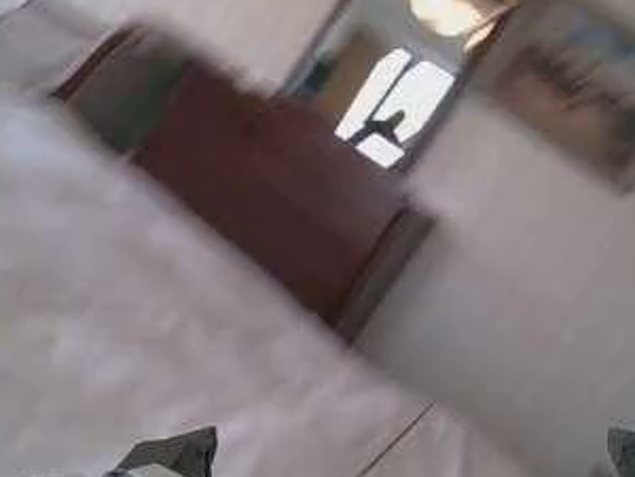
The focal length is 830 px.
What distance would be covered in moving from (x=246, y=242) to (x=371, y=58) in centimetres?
103.8

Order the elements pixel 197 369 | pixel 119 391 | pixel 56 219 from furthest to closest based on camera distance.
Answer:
pixel 56 219, pixel 197 369, pixel 119 391

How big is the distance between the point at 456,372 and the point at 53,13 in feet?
8.639

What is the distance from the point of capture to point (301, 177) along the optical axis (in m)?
3.314

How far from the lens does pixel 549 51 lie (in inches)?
137.02

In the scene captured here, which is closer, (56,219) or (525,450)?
(56,219)

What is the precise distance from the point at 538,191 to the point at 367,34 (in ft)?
3.410

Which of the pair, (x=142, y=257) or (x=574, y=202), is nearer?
(x=142, y=257)

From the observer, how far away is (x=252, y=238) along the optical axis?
11.010 ft

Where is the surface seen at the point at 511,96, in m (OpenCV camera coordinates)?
(0.834, -0.610, 3.521)

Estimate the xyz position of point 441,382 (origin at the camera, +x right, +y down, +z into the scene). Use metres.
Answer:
(0.538, 0.621, 3.546)

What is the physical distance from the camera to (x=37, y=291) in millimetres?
1028

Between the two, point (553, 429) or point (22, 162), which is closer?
point (22, 162)

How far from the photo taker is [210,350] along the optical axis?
1212mm

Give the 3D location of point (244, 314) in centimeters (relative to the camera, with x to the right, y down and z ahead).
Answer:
(-12.6, 13.4, 147.6)

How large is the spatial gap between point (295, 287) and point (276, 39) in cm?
128.3

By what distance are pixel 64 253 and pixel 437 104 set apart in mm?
2633

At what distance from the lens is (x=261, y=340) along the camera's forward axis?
1.414m

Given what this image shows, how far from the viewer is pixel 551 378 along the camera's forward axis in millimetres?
3400

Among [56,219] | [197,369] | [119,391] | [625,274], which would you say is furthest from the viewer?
[625,274]

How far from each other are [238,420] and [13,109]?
3.502 ft

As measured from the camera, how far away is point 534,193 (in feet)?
11.396

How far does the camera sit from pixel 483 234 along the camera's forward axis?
11.587ft
